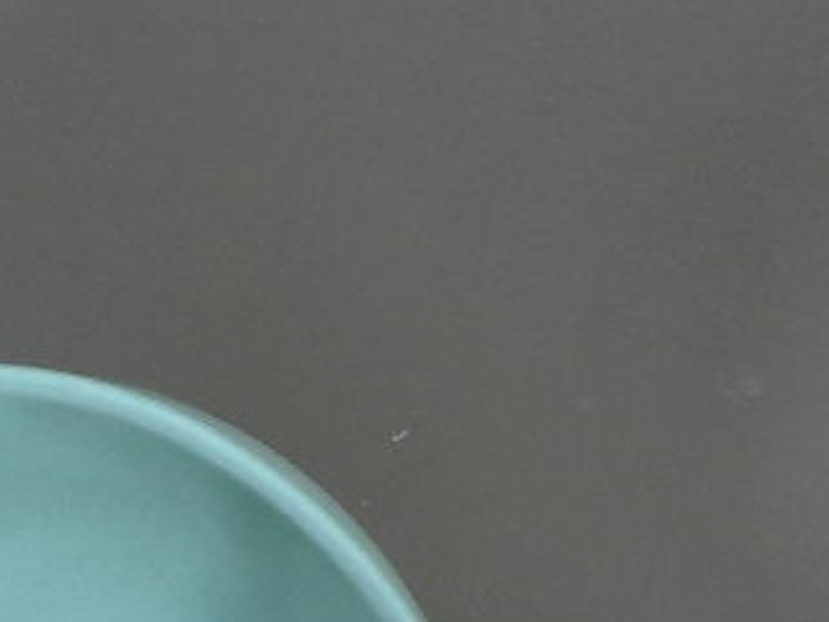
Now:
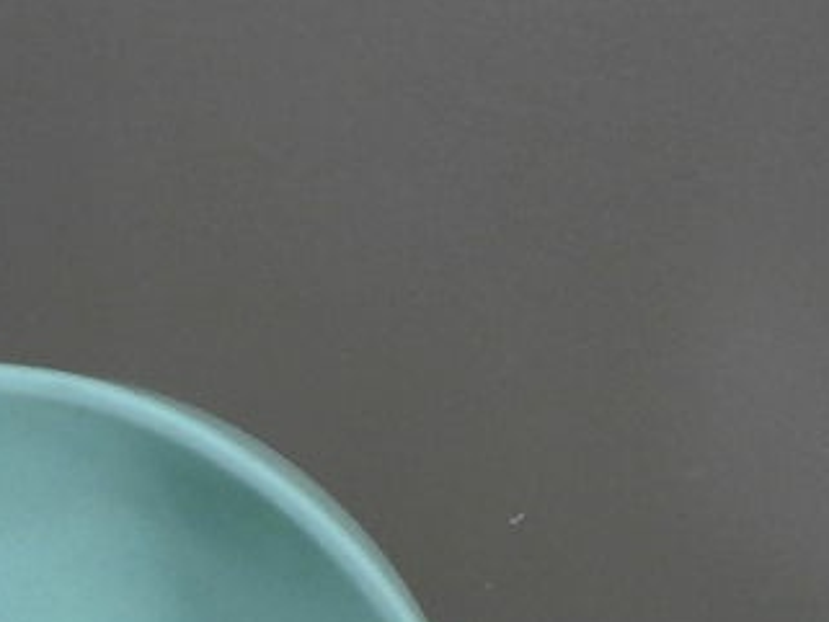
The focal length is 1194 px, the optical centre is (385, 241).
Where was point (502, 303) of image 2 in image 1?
[397, 199]
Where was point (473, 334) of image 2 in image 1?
[364, 230]
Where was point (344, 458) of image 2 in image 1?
[219, 350]
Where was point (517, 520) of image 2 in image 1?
[393, 430]
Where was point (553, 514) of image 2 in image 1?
[431, 428]
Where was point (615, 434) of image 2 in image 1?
[503, 349]
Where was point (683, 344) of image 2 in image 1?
[582, 258]
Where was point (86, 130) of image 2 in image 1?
out of view
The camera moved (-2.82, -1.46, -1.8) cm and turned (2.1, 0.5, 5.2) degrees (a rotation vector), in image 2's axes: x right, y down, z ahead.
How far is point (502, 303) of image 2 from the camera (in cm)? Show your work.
Same point in image 1: (397, 199)
Lens distortion: small
Without the rotation = (397, 199) rotated by (-2.1, -0.5, -5.2) degrees = (385, 242)
Disparity in x = 385 − 502 = -117 px
Pixels from centre = 385 − 385 = 0 px
Depth = (focal length × move right − pixels from centre × move ahead) / disparity = (1194 × (-2.82) − 0 × (-1.8)) / (-117) = (-3367.08 − 0) / (-117) = -3367.08 / (-117) = 28.8 cm
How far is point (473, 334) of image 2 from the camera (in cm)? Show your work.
Same point in image 1: (364, 230)
Lens distortion: small
Without the rotation = (364, 230) rotated by (-2.1, -0.5, -5.2) degrees = (355, 276)
Disparity in x = 355 − 473 = -118 px
Pixels from centre = 355 − 385 = -30 px
Depth = (focal length × move right − pixels from centre × move ahead) / disparity = (1194 × (-2.82) − (-30) × (-1.8)) / (-118) = (-3367.08 − 54) / (-118) = -3421.08 / (-118) = 29.0 cm
